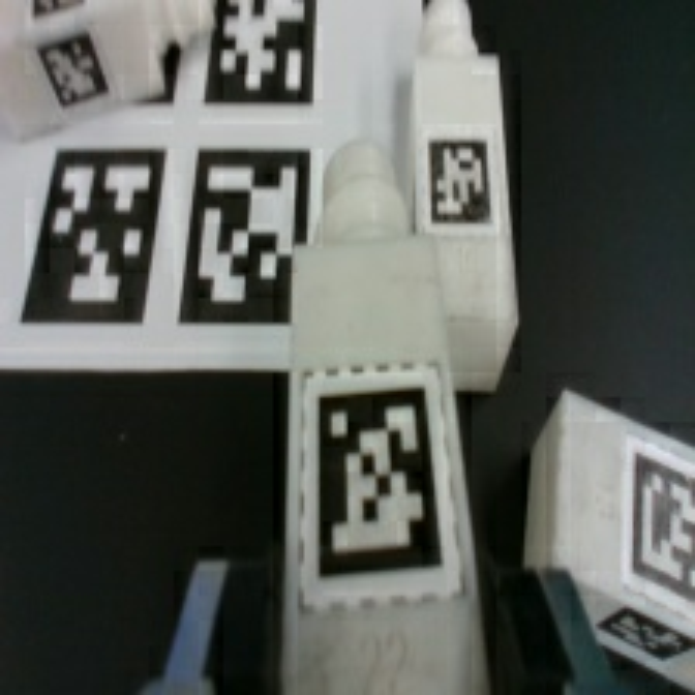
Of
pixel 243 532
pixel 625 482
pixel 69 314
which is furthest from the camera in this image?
pixel 69 314

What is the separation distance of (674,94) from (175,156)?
8.43 inches

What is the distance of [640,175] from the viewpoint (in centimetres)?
20.0

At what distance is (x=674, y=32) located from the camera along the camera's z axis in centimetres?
22.1

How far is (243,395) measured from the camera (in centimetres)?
17.7

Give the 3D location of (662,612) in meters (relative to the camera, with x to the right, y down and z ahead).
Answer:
(0.082, 0.040, 0.130)

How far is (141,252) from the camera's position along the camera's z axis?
19.4 centimetres

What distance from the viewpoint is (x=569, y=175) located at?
0.201 metres

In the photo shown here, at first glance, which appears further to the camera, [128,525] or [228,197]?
[228,197]

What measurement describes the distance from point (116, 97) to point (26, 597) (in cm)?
11.7

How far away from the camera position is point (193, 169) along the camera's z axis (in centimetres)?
20.5

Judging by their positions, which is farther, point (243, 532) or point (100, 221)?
point (100, 221)

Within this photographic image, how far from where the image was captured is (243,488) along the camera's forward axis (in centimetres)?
16.9

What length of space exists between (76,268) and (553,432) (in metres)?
0.177

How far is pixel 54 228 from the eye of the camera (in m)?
0.198

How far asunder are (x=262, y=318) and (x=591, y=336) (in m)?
0.122

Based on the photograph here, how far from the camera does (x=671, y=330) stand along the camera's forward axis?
0.594ft

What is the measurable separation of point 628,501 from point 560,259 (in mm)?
69

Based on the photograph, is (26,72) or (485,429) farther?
(26,72)

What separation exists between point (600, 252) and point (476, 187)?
0.062 metres

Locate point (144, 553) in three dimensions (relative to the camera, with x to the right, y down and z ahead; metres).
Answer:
(-0.069, 0.040, 0.163)

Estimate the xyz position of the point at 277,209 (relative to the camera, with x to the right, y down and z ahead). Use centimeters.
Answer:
(-3.0, -3.0, 19.9)

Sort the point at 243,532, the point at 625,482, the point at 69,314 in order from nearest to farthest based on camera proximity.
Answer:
the point at 625,482
the point at 243,532
the point at 69,314
